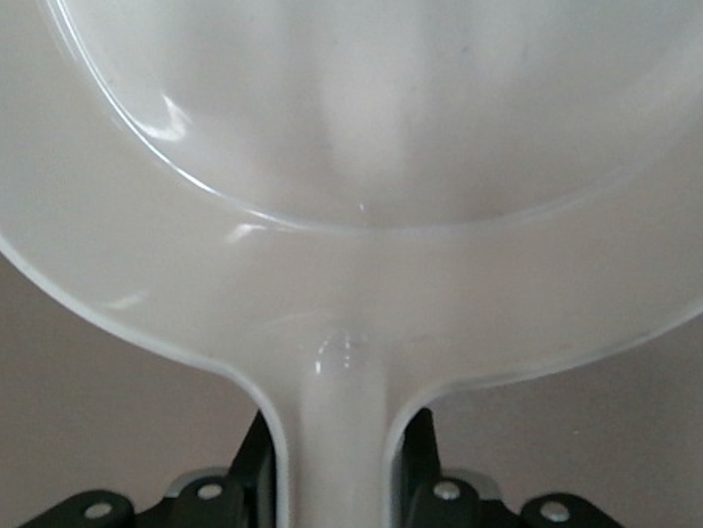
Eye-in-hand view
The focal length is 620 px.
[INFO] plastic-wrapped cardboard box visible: no
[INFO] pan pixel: x=392, y=53
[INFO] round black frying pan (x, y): not found
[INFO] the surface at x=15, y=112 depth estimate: 0.152 meters
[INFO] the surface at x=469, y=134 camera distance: 0.176 meters
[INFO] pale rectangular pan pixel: not found
